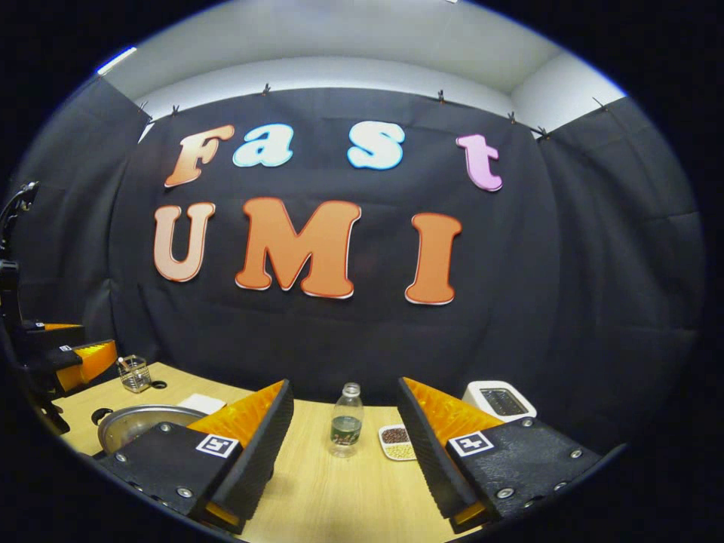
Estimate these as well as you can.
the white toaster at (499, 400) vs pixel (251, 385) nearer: white toaster at (499, 400)
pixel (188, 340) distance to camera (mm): 639
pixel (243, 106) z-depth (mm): 645
